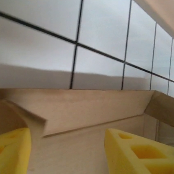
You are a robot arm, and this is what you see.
Prompt: Compared with the jaws, is the paper box at (x=82, y=108) on the left or the right? Reply in plain English.
Response: In this image, the paper box at (x=82, y=108) sits on the gripper's right.

Prompt: Along the viewing direction, how far away is the paper box at (x=82, y=108) in mm? Reply in plain English.
Response: In this image, the depth of the paper box at (x=82, y=108) is roughly 174 millimeters.

